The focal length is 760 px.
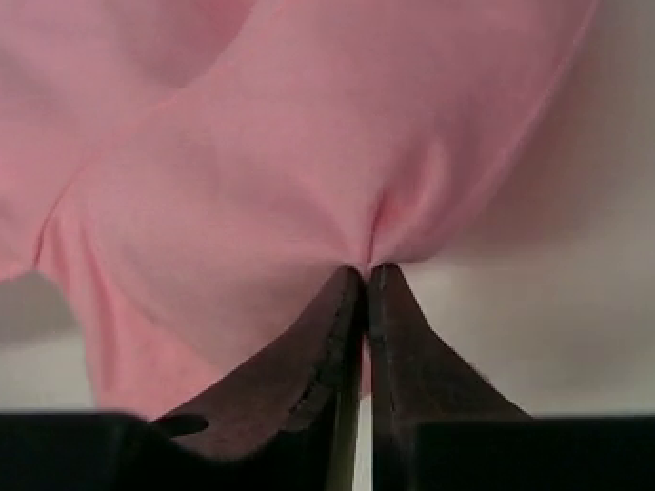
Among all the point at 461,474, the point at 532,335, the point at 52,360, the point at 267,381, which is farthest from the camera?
the point at 52,360

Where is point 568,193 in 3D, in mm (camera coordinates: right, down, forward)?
(105, -23, 319)

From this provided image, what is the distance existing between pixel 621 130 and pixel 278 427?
0.273m

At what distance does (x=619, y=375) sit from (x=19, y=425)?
306 millimetres

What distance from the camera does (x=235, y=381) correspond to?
0.091 m

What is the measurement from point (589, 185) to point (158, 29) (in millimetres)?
218

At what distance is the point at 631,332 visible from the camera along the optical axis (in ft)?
1.000

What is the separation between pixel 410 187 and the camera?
17.1 centimetres

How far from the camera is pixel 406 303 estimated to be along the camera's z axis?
0.122 m

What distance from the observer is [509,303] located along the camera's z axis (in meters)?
0.334

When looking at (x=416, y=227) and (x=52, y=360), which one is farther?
(x=52, y=360)

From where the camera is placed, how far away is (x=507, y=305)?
33.4 cm

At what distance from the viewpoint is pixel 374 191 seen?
167 millimetres

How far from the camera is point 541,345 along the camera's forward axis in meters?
0.326

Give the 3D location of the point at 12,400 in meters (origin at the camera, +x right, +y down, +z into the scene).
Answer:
(-0.211, 0.103, 0.533)

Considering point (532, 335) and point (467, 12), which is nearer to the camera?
point (467, 12)

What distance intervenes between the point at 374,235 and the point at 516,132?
2.02 inches
